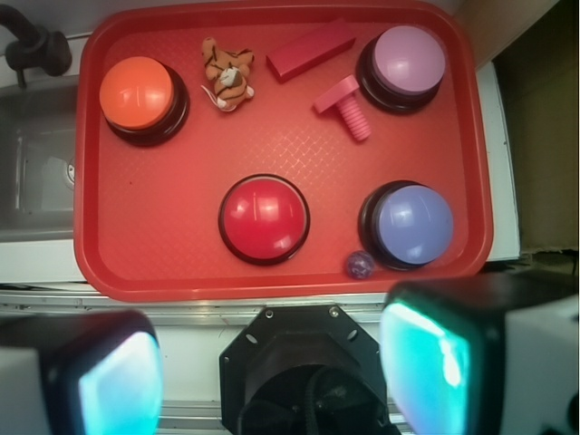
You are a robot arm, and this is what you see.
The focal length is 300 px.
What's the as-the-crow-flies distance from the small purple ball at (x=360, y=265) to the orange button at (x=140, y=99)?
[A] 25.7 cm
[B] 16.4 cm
A
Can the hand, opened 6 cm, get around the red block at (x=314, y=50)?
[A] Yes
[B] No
A
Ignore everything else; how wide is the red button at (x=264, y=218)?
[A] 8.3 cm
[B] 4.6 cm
A
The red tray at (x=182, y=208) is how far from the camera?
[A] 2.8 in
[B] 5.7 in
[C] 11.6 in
C
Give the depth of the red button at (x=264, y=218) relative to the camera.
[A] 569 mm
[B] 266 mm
B
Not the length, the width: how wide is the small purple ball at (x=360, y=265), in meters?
0.027 m
